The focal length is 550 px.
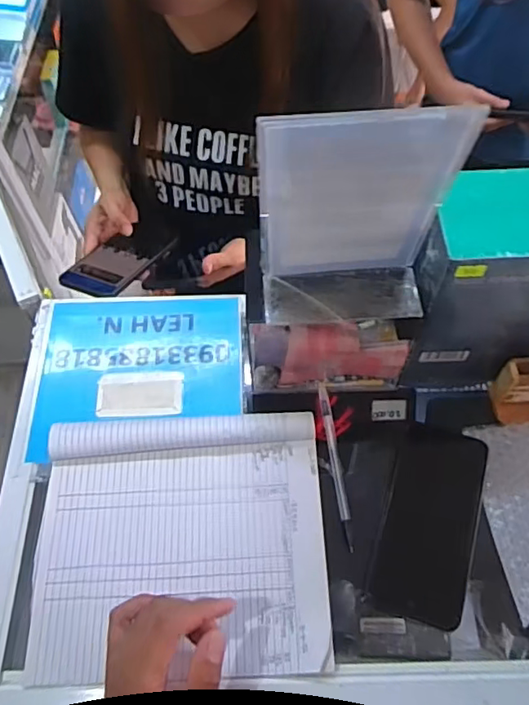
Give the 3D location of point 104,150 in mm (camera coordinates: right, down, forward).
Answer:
(-236, -299, 815)

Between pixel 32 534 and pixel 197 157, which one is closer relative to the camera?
pixel 32 534

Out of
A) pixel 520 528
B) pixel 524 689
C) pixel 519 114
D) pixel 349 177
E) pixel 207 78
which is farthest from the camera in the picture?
pixel 519 114

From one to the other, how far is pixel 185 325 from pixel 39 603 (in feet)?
0.967

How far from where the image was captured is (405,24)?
1.069 m

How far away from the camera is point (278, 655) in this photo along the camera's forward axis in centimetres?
43.5

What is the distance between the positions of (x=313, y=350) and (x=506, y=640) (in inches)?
15.35

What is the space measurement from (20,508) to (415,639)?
0.452 metres

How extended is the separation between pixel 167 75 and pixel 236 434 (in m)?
0.444

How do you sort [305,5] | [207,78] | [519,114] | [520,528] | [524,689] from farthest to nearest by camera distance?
[519,114], [207,78], [305,5], [520,528], [524,689]

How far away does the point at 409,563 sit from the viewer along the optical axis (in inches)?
18.03

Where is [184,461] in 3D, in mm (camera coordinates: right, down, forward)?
(-75, 103, 521)

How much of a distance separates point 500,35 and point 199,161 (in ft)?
2.058

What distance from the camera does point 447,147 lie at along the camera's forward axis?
32.7cm

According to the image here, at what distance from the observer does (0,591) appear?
46.0 cm

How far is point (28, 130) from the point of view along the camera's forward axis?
122.1 cm

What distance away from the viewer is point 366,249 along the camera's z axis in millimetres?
438

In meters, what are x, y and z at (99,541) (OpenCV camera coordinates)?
(-0.145, 0.166, 0.483)

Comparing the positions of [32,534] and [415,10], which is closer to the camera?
[32,534]

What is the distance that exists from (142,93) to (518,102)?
0.715 meters

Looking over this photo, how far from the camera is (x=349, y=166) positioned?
34.5 centimetres

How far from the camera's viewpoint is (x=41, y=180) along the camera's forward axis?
1286 mm
